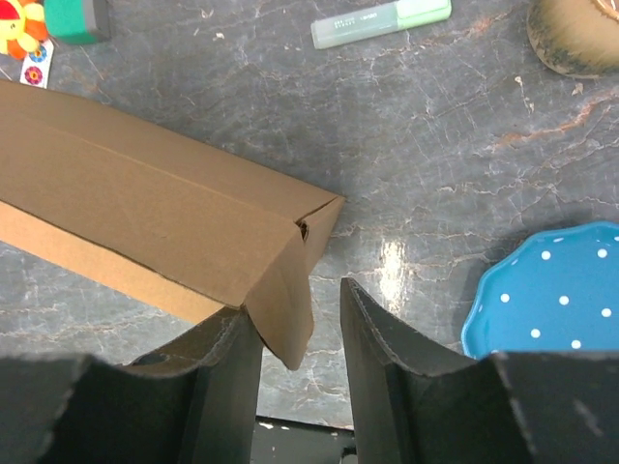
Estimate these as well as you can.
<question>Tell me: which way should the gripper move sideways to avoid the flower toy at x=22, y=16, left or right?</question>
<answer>right</answer>
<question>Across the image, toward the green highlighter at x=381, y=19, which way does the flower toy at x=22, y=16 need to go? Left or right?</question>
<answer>right</answer>
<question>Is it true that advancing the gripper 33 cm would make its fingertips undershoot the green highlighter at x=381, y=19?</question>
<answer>Nope.</answer>
